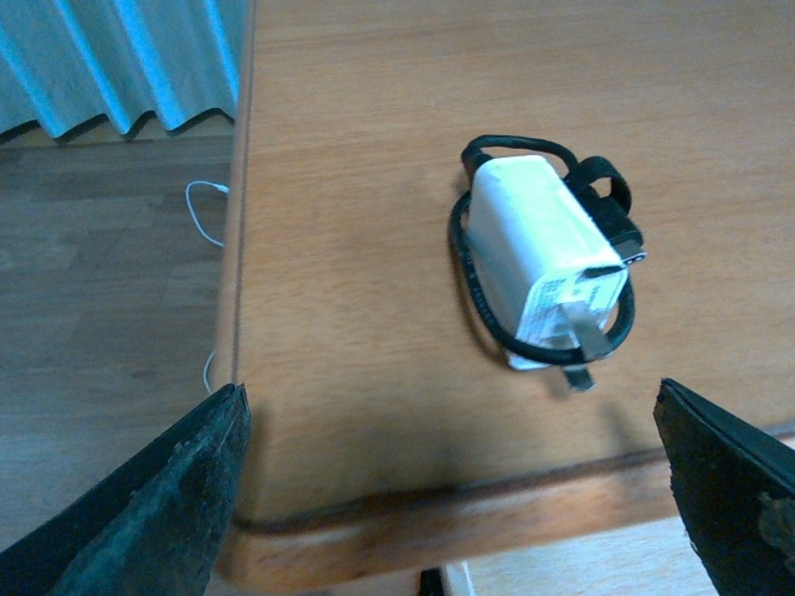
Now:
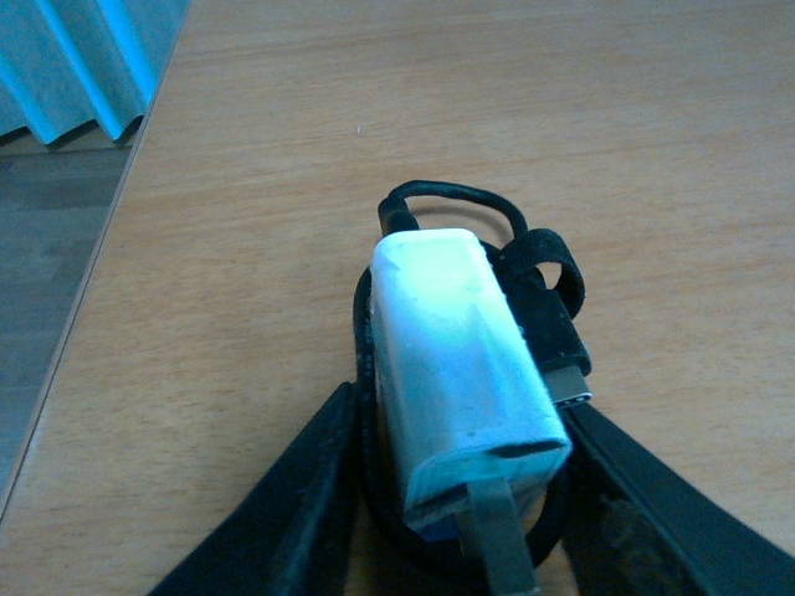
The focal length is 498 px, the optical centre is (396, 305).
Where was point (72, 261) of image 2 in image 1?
[87, 250]
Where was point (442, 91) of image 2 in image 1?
[496, 74]
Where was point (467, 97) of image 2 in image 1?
[517, 79]
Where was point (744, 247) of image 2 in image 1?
[749, 188]
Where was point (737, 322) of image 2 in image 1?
[747, 237]
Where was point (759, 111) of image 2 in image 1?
[755, 91]
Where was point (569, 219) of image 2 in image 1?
hidden
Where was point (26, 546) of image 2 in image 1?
[261, 375]
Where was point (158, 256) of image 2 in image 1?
[295, 194]
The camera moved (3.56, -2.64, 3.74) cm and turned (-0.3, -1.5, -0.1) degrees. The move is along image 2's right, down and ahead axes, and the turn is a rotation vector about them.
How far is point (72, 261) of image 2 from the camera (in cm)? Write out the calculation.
Same point in image 1: (87, 250)
Lens distortion: small
Without the rotation = (87, 250) rotated by (0.3, 1.5, 0.1) degrees = (105, 248)
Parallax in x = 105 - 72 = 33 px
Pixels from centre = 105 - 396 = -291 px
Depth = (focal length · move right - pixels from centre · move ahead) / parallax = (498 · 3.56 - (-291) · 3.74) / 33 = (1772.88 - (-1088.34)) / 33 = 2861.22 / 33 = 86.7 cm
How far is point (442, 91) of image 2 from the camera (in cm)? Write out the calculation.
Same point in image 1: (496, 74)
Lens distortion: small
Without the rotation = (496, 74) rotated by (0.3, 1.5, 0.1) degrees = (510, 70)
Parallax in x = 510 - 442 = 68 px
Pixels from centre = 510 - 396 = 114 px
Depth = (focal length · move right - pixels from centre · move ahead) / parallax = (498 · 3.56 - 114 · 3.74) / 68 = (1772.88 - 426.36) / 68 = 1346.52 / 68 = 19.8 cm
